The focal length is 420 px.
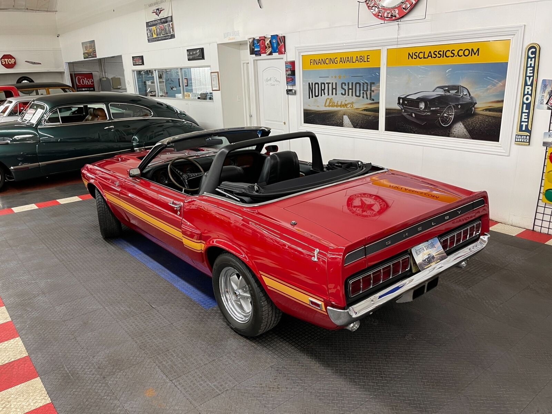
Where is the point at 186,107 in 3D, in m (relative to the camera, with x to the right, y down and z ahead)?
(-2.39, -2.65, 11.29)

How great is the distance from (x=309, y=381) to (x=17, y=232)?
4681 millimetres

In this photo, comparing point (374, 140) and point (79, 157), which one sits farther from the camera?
point (79, 157)

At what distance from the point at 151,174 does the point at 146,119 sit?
4.96 metres

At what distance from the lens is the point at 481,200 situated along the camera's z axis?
10.2 feet

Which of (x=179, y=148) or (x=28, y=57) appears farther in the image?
(x=28, y=57)

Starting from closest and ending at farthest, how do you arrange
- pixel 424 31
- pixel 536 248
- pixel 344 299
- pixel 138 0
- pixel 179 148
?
pixel 344 299 < pixel 179 148 < pixel 536 248 < pixel 424 31 < pixel 138 0

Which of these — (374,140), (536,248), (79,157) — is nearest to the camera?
(536,248)

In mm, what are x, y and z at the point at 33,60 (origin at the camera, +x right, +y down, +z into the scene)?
(-10410, -6282, 18109)

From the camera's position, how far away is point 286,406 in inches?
96.5

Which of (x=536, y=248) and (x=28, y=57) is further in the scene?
(x=28, y=57)

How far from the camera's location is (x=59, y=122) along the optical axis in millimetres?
7770

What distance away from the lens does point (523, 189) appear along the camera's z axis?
4953 mm

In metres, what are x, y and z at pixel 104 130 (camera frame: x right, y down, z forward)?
(-3.33, -1.49, 8.18)

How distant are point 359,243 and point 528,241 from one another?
3.28 m

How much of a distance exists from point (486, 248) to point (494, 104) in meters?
1.77

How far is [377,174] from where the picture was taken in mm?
3646

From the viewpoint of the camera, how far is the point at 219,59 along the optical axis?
944cm

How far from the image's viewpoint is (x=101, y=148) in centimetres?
818

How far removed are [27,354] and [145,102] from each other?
6.60 meters

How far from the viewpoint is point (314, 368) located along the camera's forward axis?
109 inches

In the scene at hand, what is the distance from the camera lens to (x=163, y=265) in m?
4.39

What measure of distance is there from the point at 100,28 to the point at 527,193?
47.2 ft
